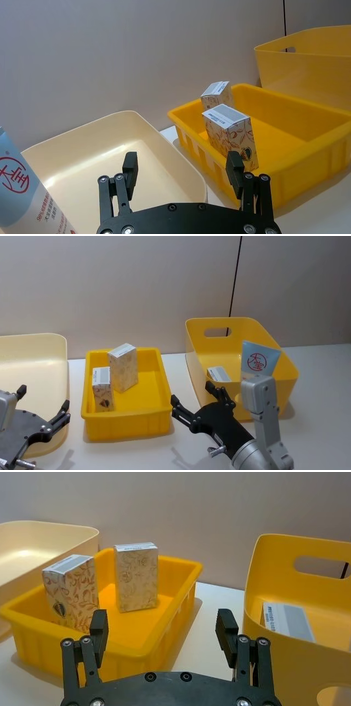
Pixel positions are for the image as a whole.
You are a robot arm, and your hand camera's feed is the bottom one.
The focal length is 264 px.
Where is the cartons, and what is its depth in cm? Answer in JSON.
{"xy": [71, 592], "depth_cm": 31.1}
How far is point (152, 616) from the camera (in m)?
0.398
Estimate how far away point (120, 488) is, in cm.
52.3
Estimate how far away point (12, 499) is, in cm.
65.0
